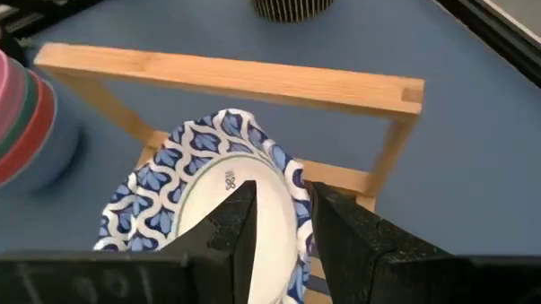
[request] Is the gripper going to be short of the green bowl at pixel <9, 139> even after moving 0.1 m in the direction it points? Return a boolean.
[reply] True
[request] How far should I advance the hand so its fingertips are level with the red bowl at pixel <13, 160>? [m] Roughly is fine.
[reply] I'd say 0.16 m.
[request] Relative to the hand, does the red bowl at pixel <13, 160> fall on the left or right?
[reply] Left for the red bowl at pixel <13, 160>.
